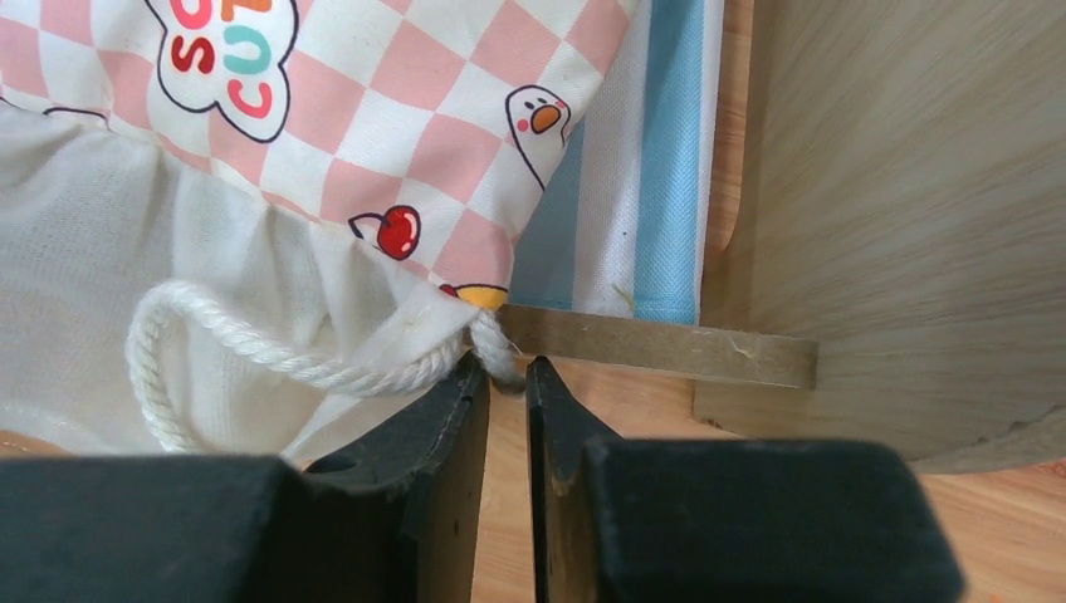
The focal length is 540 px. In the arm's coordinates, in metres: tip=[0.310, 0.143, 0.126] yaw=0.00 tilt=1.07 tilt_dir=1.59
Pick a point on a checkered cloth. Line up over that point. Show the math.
Checkered cloth: at (382, 112)
Going straight down, the gripper lands at: (506, 363)
Error right in the image ≈ -0.021 m
Error up in the image ≈ 0.049 m
Image right, in the arm's axes = (cos(yaw), sin(yaw)) = (cos(0.00), sin(0.00)) = (1.000, 0.000)
Image up, in the arm's axes = (-sin(yaw), cos(yaw)) = (0.000, 1.000)
Move = error right × image right + error up × image up = -0.021 × (1.000, 0.000) + 0.049 × (0.000, 1.000) = (-0.021, 0.049) m
New position = tip + move = (0.310, 0.143) + (-0.021, 0.049) = (0.289, 0.192) m
Distance to move = √((-0.021)² + 0.049²) = 0.053 m
Already lined up (within 0.02 m)? 0.053 ≥ 0.02, so no
